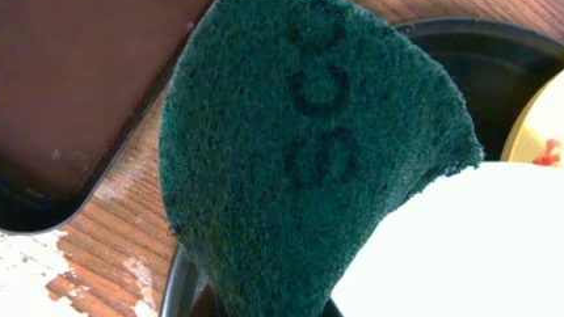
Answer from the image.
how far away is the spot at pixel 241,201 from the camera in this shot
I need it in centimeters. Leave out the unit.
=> 6.9
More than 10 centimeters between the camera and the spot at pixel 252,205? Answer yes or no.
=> no
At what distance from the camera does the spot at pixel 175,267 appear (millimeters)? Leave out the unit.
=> 214
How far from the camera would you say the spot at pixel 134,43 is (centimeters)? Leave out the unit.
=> 21.0
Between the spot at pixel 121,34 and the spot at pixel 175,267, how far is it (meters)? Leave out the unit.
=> 0.120
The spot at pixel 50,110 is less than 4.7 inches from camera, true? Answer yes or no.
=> no
